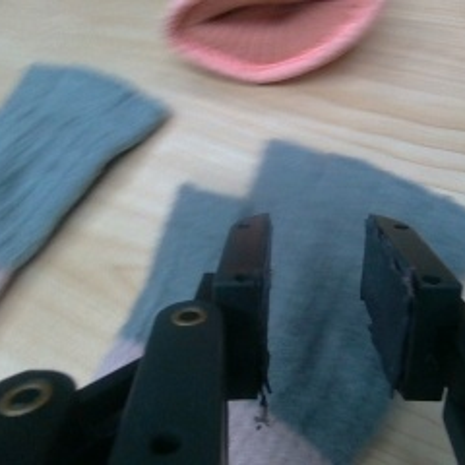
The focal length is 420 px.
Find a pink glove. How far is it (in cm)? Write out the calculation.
Location: (260, 41)
Edge pixels: (171, 41), (355, 41)
Size in the image = 355 - 171 = 184 px
Real size ≈ 8.7 cm
Distance from the camera = focal length · real size / size in the image = 420 · 8.7 / 184 = 19.9 cm
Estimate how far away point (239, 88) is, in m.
0.21
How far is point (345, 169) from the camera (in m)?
0.17
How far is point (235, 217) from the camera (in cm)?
17.4
